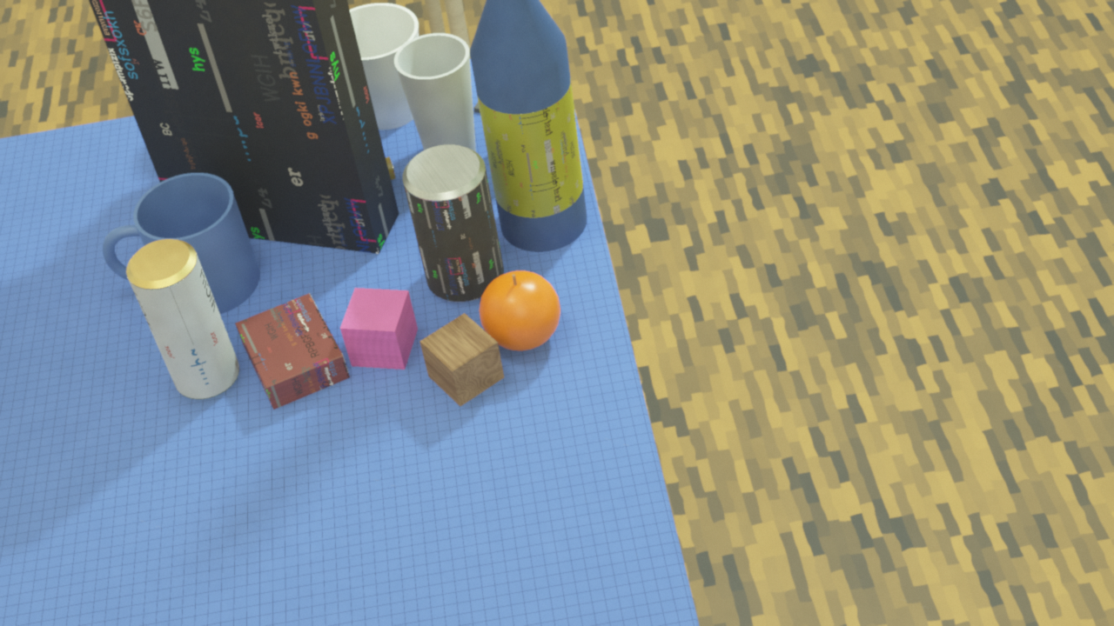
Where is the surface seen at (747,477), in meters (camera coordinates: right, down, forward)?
(0.271, 0.235, 2.115)

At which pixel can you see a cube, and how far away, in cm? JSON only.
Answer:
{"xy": [379, 328], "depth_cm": 116.3}

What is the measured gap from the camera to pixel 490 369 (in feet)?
3.789

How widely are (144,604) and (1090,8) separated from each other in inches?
90.31

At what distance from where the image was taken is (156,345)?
48.76 inches

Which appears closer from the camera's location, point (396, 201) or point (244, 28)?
point (244, 28)

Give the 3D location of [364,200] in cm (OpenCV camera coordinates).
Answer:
(-16.1, -9.4, 124.2)

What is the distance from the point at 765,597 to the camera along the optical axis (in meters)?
1.976

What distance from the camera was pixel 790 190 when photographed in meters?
2.522

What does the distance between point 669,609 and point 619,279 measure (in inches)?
56.27

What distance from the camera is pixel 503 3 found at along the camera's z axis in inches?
43.86

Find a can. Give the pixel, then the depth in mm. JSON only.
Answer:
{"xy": [184, 317], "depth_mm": 1121}

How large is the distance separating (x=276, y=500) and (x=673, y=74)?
5.959 feet

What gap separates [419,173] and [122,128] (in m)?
0.430

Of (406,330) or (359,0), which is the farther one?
(359,0)

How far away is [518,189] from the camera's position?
4.006ft

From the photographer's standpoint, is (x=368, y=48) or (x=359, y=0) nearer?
(x=368, y=48)

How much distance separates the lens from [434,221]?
3.827 feet

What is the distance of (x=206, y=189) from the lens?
125.7cm
